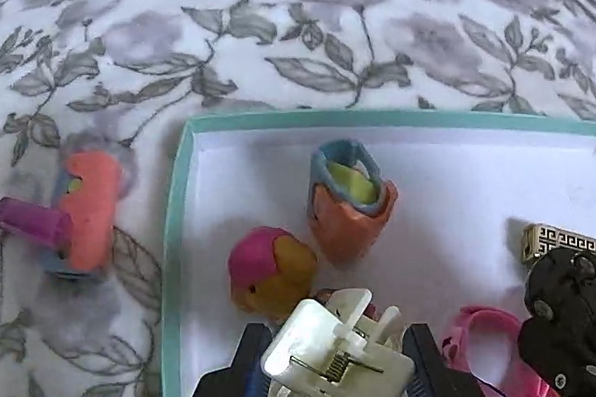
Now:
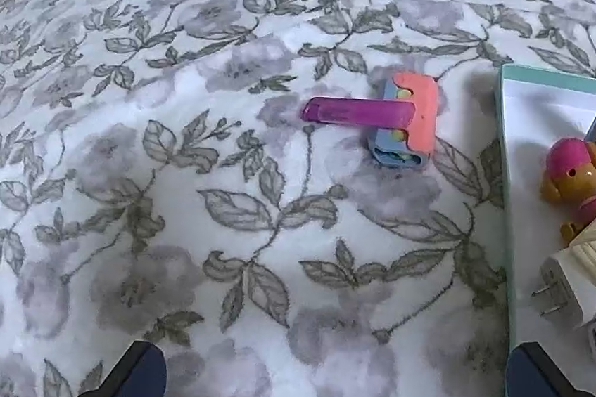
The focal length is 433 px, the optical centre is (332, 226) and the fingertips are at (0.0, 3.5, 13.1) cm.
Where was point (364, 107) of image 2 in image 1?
[29, 214]
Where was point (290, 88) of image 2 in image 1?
out of view
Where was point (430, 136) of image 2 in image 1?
[102, 239]
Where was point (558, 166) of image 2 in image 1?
[237, 278]
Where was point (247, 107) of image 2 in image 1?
out of view
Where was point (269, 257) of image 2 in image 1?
out of view
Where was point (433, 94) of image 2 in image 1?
[111, 174]
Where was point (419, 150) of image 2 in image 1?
[82, 266]
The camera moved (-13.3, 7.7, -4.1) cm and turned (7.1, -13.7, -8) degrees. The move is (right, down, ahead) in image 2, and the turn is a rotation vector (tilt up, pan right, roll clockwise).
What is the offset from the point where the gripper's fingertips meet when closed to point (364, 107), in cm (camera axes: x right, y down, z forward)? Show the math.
Same point in image 1: (29, 214)
Lens distortion: too large to triangulate
Estimated depth ~ 26.5 cm
Right of the camera ~ 2.0 cm
Down from the camera ~ -7.5 cm
From the fingertips = (right, down, depth) - fingertips = (2.0, -7.5, 26.5) - (0.0, 3.5, 13.1) = (2.0, -11.0, 13.4) cm
Between the fingers? no
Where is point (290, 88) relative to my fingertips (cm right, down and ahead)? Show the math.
Same point in image 1: out of view, so can't triangulate
Estimated depth ~ 31.3 cm
Right of the camera ~ -3.2 cm
Down from the camera ~ -10.4 cm
From the fingertips = (right, down, depth) - fingertips = (-3.2, -10.4, 31.3) - (0.0, 3.5, 13.1) = (-3.2, -13.9, 18.2) cm
Between the fingers? no
